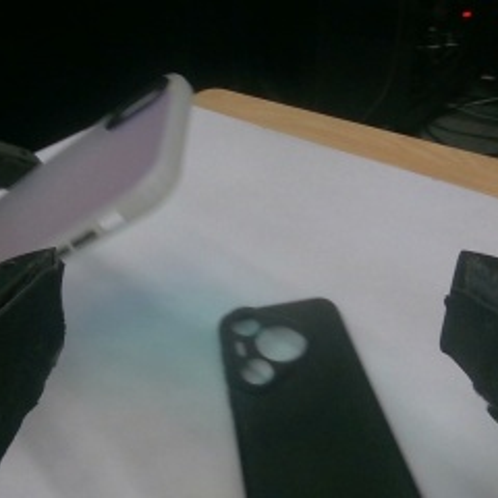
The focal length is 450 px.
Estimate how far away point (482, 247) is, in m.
0.319
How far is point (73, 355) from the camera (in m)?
0.298
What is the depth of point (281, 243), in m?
0.355
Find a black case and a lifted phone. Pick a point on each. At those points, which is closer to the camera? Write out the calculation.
Black case: pixel (308, 416), depth ~ 23.1 cm
Lifted phone: pixel (81, 187), depth ~ 16.3 cm
Depths: 16.3 < 23.1
Answer: lifted phone
